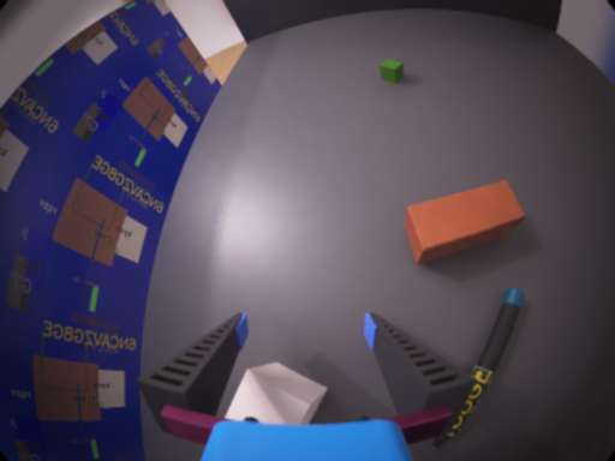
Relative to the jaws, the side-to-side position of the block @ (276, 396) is 2 centimetres left.
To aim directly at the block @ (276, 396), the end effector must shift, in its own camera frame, down.
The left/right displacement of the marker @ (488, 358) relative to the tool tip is 12 centimetres right.
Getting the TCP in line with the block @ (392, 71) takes 11 centimetres right and 26 centimetres up.
